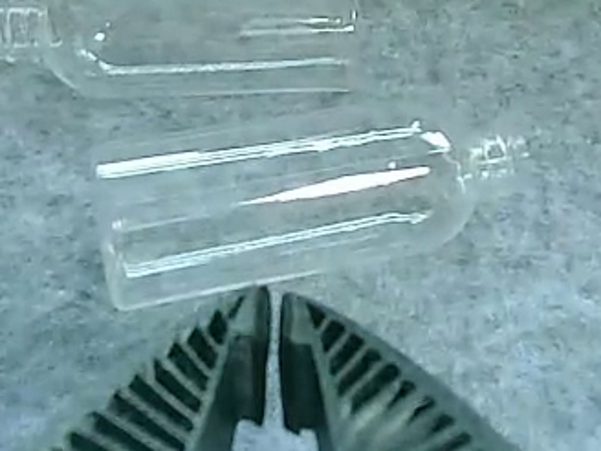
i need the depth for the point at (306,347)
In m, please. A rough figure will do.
around 0.12 meters
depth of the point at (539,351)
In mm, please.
around 209 millimeters
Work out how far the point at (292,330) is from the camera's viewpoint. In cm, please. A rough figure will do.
around 12 centimeters
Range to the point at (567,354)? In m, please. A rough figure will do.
around 0.21 meters
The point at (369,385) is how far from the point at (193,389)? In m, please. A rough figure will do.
around 0.02 meters
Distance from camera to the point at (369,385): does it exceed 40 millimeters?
yes
